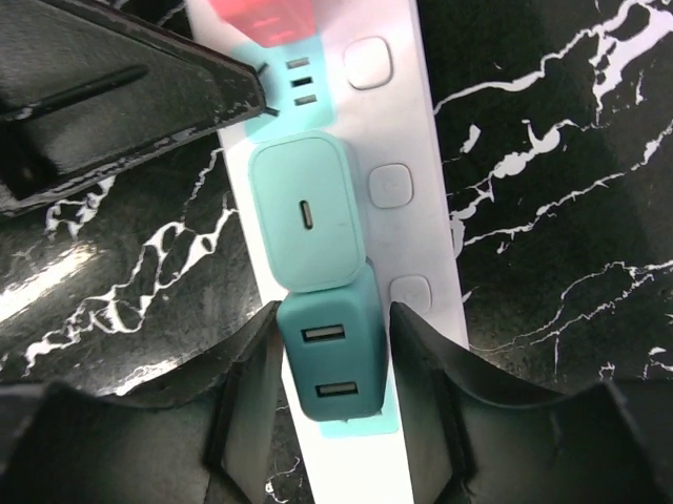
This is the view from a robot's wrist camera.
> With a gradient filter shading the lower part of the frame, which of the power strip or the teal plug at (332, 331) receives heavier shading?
the teal plug
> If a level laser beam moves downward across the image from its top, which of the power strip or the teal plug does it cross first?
the power strip
